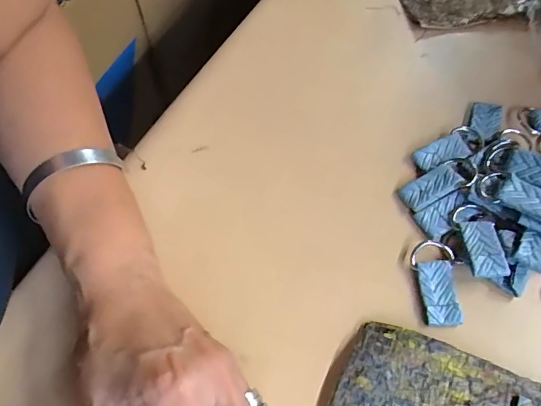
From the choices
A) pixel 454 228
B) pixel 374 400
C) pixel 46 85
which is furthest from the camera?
pixel 454 228

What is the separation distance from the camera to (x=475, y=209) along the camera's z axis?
27.5 centimetres

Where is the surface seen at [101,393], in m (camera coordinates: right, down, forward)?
(-0.072, 0.081, 0.191)

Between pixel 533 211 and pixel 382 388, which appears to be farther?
pixel 533 211

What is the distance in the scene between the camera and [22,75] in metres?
0.24

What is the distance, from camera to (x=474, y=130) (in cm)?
31.0

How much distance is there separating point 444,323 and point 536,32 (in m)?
0.25

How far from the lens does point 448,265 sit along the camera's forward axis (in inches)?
10.23

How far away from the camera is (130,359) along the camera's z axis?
0.627 ft

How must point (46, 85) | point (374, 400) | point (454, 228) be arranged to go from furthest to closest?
point (454, 228) → point (46, 85) → point (374, 400)

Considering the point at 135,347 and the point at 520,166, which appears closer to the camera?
the point at 135,347

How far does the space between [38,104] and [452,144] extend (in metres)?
0.26

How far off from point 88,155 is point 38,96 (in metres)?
0.04

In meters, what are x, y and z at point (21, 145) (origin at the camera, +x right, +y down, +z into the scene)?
(-0.134, -0.031, 0.241)

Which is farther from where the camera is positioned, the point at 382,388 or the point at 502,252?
the point at 502,252

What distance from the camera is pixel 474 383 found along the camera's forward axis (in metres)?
0.23

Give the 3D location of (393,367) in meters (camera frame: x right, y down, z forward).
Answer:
(0.063, 0.084, 0.230)

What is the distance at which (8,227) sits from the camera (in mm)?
256

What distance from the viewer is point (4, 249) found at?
25.4 cm

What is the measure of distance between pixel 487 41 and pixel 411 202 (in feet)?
0.58

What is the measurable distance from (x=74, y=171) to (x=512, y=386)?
25.1cm

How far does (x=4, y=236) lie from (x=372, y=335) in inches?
8.36

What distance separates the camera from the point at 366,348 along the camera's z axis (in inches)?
9.21
